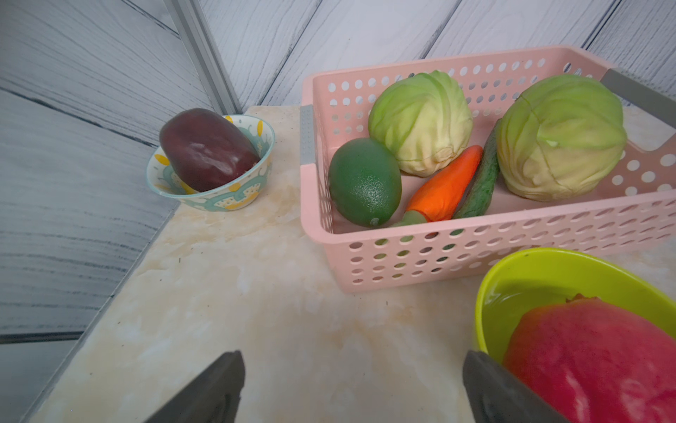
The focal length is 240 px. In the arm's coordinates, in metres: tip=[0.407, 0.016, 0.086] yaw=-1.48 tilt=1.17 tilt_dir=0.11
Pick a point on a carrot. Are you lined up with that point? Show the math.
Carrot: pixel (435, 200)
Going straight down, the gripper lands at: (349, 384)
Offset right in the picture ≈ 0.074 m
Offset up in the picture ≈ 0.117 m
Picture right, in the arm's axes = (cos(yaw), sin(yaw)) = (cos(-1.48), sin(-1.48)) = (0.091, -0.996)
Picture up, in the arm's axes = (-sin(yaw), cos(yaw)) = (0.996, 0.091)
Move = offset right * picture right + offset up * picture up = 0.074 * (0.091, -0.996) + 0.117 * (0.996, 0.091) = (0.123, -0.063) m
New position = tip + move = (0.407, 0.016) + (0.123, -0.063) = (0.530, -0.047) m
Length of the move = sqrt(0.123^2 + (-0.063)^2) = 0.138 m
Lined up (within 0.02 m)? 0.138 >= 0.02, so no
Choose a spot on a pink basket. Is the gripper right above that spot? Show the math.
Pink basket: pixel (623, 218)
Going straight down, the gripper lands at: (349, 384)
Offset right in the picture ≈ 0.160 m
Offset up in the picture ≈ 0.065 m
Picture right, in the arm's axes = (cos(yaw), sin(yaw)) = (cos(-1.48), sin(-1.48)) = (0.091, -0.996)
Picture up, in the arm's axes = (-sin(yaw), cos(yaw)) = (0.996, 0.091)
Move = offset right * picture right + offset up * picture up = 0.160 * (0.091, -0.996) + 0.065 * (0.996, 0.091) = (0.079, -0.153) m
New position = tip + move = (0.407, 0.016) + (0.079, -0.153) = (0.486, -0.137) m
Length of the move = sqrt(0.079^2 + (-0.153)^2) = 0.172 m
Lined up (within 0.02 m)? 0.172 >= 0.02, so no
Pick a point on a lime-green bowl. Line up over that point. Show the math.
Lime-green bowl: pixel (538, 276)
Going straight down, the gripper lands at: (349, 384)
Offset right in the picture ≈ 0.122 m
Offset up in the picture ≈ 0.048 m
Picture right, in the arm's axes = (cos(yaw), sin(yaw)) = (cos(-1.48), sin(-1.48)) = (0.091, -0.996)
Picture up, in the arm's axes = (-sin(yaw), cos(yaw)) = (0.996, 0.091)
Move = offset right * picture right + offset up * picture up = 0.122 * (0.091, -0.996) + 0.048 * (0.996, 0.091) = (0.059, -0.117) m
New position = tip + move = (0.407, 0.016) + (0.059, -0.117) = (0.466, -0.101) m
Length of the move = sqrt(0.059^2 + (-0.117)^2) = 0.131 m
Already lined up (within 0.02 m)? 0.131 >= 0.02, so no
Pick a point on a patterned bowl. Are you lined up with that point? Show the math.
Patterned bowl: pixel (236, 194)
Going straight down, the gripper lands at: (349, 384)
Offset right in the picture ≈ -0.098 m
Offset up in the picture ≈ 0.128 m
Picture right, in the arm's axes = (cos(yaw), sin(yaw)) = (cos(-1.48), sin(-1.48)) = (0.091, -0.996)
Picture up, in the arm's axes = (-sin(yaw), cos(yaw)) = (0.996, 0.091)
Move = offset right * picture right + offset up * picture up = -0.098 * (0.091, -0.996) + 0.128 * (0.996, 0.091) = (0.119, 0.109) m
New position = tip + move = (0.407, 0.016) + (0.119, 0.109) = (0.526, 0.125) m
Length of the move = sqrt(0.119^2 + 0.109^2) = 0.161 m
Lined up (within 0.02 m)? 0.161 >= 0.02, so no
